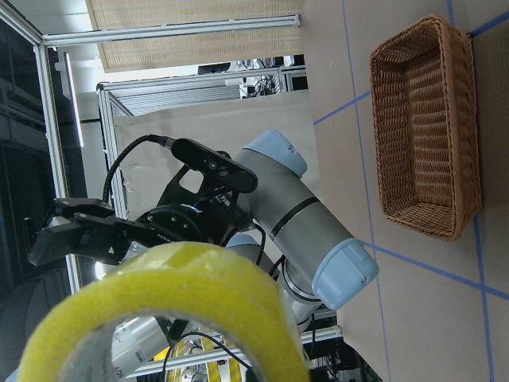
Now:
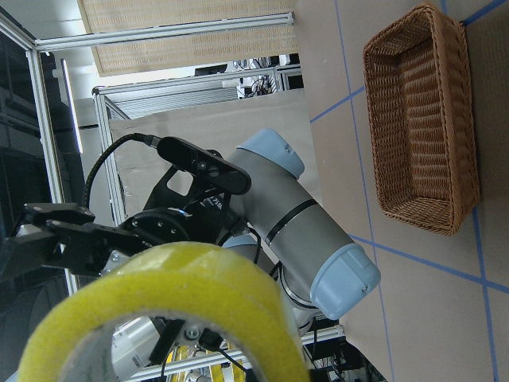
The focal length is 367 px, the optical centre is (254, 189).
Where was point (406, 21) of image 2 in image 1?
[414, 31]
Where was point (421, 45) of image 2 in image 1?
[427, 54]
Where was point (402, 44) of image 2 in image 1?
[408, 53]
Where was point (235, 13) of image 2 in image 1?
[241, 13]
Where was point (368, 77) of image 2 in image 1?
[374, 83]
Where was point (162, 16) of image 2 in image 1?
[169, 14]
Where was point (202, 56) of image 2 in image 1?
[207, 54]
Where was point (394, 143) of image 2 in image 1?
[398, 149]
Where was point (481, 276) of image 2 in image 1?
[480, 282]
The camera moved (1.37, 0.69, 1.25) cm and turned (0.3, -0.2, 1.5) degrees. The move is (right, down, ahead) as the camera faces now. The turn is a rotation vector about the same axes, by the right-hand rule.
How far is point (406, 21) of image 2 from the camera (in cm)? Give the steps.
In image 1: (414, 31)
Lens distortion: small
Without the rotation = (414, 31) rotated by (-0.3, 0.2, -1.5) degrees = (411, 29)
Disparity in y = 29 - 21 = 8 px, too small to triangulate
Estimated depth ~ 56.8 cm
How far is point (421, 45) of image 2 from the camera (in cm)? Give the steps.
In image 1: (427, 54)
Lens distortion: small
Without the rotation = (427, 54) rotated by (-0.3, 0.2, -1.5) degrees = (425, 51)
Disparity in y = 51 - 45 = 6 px, too small to triangulate
Estimated depth ~ 63.7 cm
